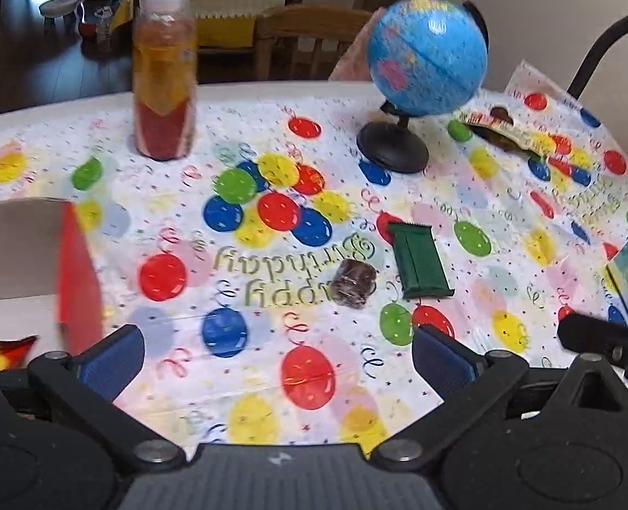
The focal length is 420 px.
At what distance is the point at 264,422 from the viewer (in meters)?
0.29

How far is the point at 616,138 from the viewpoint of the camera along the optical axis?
2.266 feet

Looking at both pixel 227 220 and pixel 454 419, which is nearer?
pixel 454 419

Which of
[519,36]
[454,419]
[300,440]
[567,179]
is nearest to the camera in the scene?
[454,419]

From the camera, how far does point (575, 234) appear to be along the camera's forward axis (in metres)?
0.49

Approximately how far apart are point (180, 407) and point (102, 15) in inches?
90.61

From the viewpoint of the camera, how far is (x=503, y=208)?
1.637 feet

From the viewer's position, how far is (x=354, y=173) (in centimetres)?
47.7

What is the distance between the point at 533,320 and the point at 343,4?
2136 millimetres

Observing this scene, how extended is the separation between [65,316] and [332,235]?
274 millimetres

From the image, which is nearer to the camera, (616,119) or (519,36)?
(616,119)

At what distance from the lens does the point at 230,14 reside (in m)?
1.68

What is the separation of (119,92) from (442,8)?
1.78 m

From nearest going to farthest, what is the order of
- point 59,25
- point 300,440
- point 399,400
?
point 300,440, point 399,400, point 59,25

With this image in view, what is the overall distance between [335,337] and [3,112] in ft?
6.65

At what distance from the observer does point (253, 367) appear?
1.026ft

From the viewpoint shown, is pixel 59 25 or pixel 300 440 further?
pixel 59 25

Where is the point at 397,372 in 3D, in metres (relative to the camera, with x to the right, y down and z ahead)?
(0.070, 0.099, 0.336)

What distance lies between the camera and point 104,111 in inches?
18.21

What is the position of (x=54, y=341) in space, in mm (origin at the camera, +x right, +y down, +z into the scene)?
(-204, 73, 281)

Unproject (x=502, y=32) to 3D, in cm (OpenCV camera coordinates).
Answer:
(51.1, -57.2, 90.3)

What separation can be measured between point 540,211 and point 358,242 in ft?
0.89

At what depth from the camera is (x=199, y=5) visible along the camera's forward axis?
5.201ft
